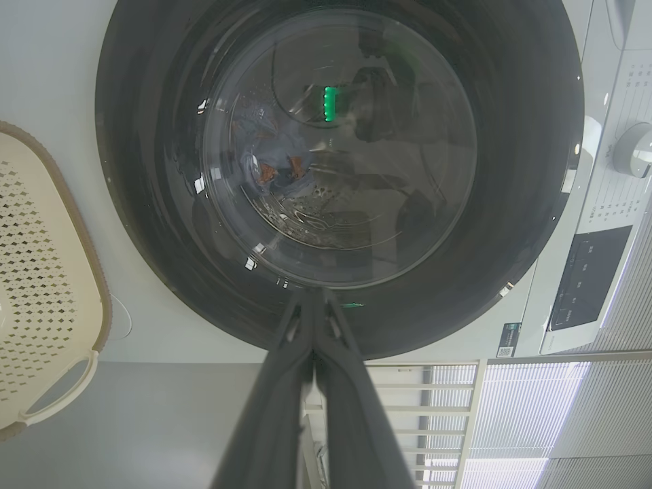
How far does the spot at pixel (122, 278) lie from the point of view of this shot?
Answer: Roughly 18.2 inches
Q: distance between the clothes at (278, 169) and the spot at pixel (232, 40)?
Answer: Roughly 5.2 inches
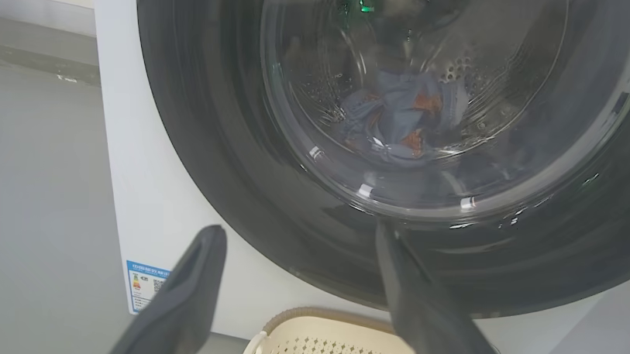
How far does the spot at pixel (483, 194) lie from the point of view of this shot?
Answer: Roughly 15.5 inches
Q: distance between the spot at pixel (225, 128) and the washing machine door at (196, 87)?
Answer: Roughly 1.7 inches
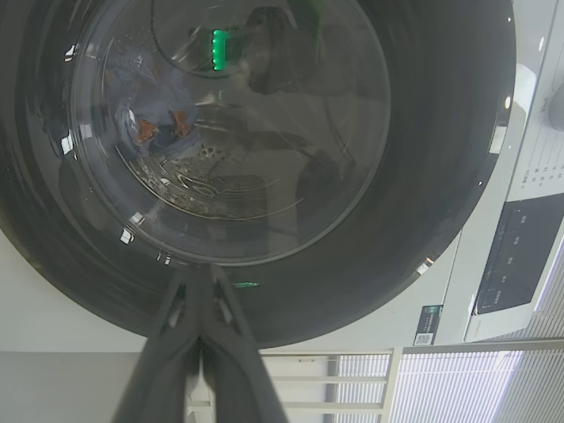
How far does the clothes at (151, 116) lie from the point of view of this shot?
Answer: Roughly 14.4 inches
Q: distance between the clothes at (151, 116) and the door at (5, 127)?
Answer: Roughly 5.4 inches
